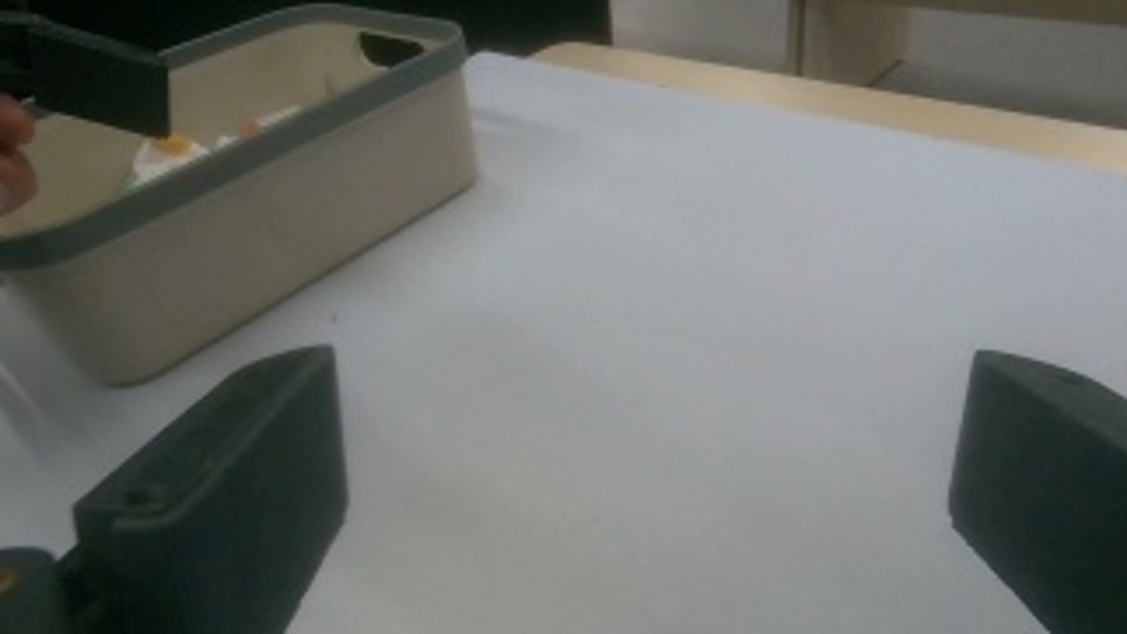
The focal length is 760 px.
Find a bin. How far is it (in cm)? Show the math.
Pixel: (253, 211)
Endpoints: (20, 297), (461, 32)
Span in pixels = sqrt((461 - 20)**2 + (297 - 32)**2) = 514 px
Physical span ~ 25.0 cm
Depth = focal length * physical span / span in pixels = 760 * 25.0 / 514 = 37.0 cm
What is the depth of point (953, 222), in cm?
37.1
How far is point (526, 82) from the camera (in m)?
0.591
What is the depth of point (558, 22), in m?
1.424
